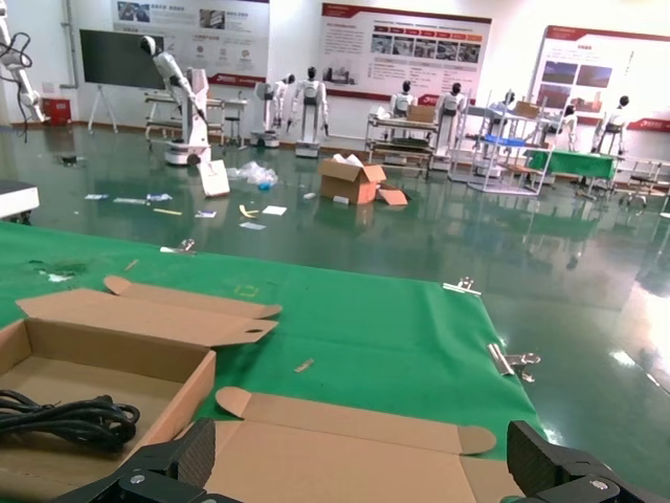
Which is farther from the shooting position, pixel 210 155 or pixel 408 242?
pixel 210 155

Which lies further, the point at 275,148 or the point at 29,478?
the point at 275,148

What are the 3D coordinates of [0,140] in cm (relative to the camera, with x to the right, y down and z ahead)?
(-467.2, -157.2, 562.8)

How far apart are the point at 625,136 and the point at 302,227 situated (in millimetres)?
5915

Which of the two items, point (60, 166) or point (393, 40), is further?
point (393, 40)

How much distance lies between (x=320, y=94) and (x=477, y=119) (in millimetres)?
2657

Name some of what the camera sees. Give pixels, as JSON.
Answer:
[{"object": "cord", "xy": [63, 420]}]

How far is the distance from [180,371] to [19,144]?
703.5cm

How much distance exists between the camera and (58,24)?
6.912m

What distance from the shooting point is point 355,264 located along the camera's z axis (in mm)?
2990

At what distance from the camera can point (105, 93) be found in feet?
23.736

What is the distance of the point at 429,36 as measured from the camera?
669.5 cm

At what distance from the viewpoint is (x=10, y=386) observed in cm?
45.4

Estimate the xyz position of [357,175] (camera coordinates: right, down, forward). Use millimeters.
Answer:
(216, -840, 4386)

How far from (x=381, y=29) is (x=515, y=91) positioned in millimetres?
2429

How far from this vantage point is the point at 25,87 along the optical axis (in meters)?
2.666

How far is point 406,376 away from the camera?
55.1cm

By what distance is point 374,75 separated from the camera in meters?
7.001
